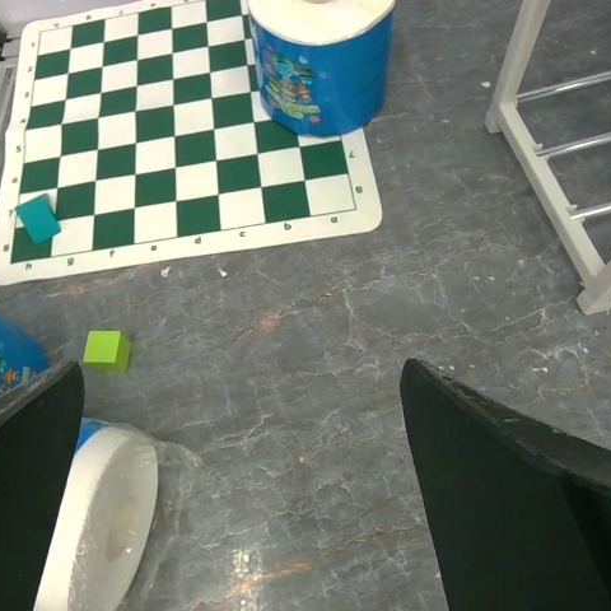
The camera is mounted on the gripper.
Setting something down next to the roll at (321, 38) but not between the roll and the small green cube at (107, 353), which side of the roll should it go, left or right? -> Right
Which direction in the camera image, left or right, would you advise sending the gripper so it ends up farther from the roll? -> Left
